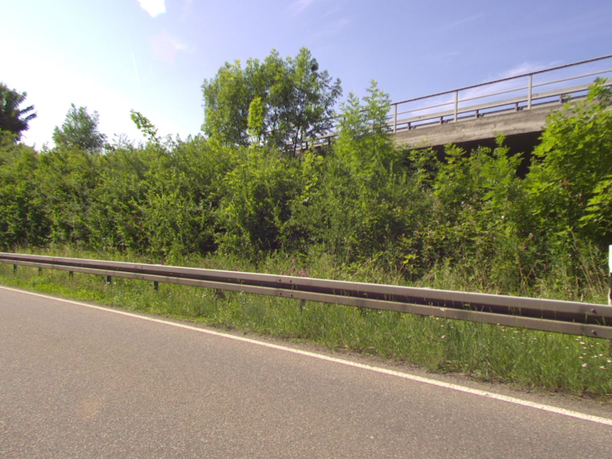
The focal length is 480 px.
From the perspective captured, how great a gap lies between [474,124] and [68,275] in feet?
40.6

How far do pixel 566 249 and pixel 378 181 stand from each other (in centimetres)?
385

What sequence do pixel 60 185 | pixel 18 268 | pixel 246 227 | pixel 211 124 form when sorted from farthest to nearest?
pixel 60 185, pixel 211 124, pixel 18 268, pixel 246 227

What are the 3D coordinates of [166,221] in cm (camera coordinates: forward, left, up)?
(1364, 391, 23)

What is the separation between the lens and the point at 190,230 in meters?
13.2

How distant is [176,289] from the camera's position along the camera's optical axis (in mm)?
9560

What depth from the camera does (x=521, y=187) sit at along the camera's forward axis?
33.6 ft

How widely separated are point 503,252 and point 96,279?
9072 mm

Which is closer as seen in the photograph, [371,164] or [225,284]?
[225,284]

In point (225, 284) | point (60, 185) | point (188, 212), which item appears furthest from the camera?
point (60, 185)

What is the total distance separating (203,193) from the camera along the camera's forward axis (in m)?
13.8

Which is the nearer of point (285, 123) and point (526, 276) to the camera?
point (526, 276)

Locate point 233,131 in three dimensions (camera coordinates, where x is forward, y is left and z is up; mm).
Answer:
(18243, 2732, 3604)

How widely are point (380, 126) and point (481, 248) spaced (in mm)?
4058

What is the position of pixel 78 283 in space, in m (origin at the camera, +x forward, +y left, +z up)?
(11.65, 5.40, -1.24)

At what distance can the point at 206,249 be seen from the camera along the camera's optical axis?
13.3 m

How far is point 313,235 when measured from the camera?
11168 millimetres

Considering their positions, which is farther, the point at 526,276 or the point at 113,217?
the point at 113,217

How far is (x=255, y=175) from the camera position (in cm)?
1198

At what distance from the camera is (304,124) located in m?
17.7

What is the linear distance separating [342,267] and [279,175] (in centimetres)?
403

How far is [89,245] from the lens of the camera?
57.6ft

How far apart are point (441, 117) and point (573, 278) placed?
9643 mm
